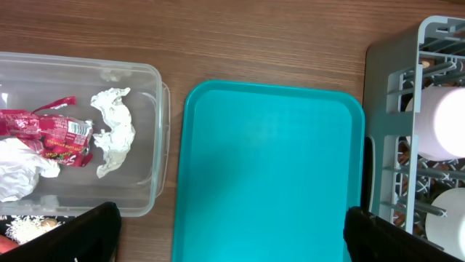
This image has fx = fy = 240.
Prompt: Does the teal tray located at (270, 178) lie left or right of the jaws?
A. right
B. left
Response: A

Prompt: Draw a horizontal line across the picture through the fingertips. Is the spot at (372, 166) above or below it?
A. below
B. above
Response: B

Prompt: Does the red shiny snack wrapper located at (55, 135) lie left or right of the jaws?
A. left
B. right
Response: A

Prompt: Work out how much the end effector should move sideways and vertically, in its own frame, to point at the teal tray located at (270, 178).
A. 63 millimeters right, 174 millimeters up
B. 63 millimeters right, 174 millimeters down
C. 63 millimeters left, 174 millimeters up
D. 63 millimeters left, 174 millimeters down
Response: B

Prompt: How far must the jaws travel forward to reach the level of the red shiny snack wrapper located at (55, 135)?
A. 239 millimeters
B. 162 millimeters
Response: A

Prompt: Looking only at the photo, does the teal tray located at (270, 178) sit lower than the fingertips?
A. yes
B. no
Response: B

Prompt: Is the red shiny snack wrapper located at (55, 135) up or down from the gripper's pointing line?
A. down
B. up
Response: A

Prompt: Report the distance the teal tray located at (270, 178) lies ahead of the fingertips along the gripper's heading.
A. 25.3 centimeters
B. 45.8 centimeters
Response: A

